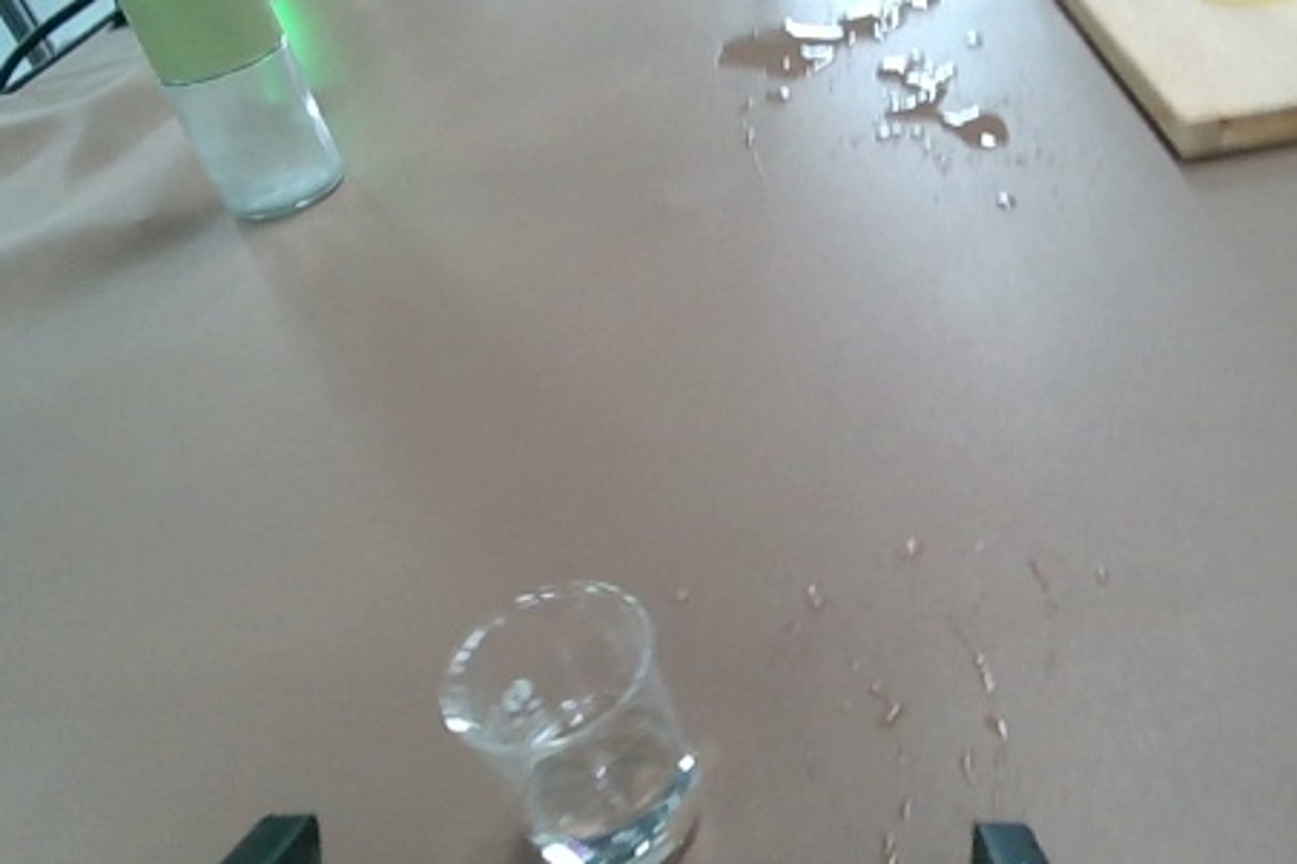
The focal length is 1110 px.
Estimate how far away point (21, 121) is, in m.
0.882
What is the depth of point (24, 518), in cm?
44.1
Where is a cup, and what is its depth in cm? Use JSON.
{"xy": [604, 779], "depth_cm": 24.7}
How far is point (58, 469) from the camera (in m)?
0.465
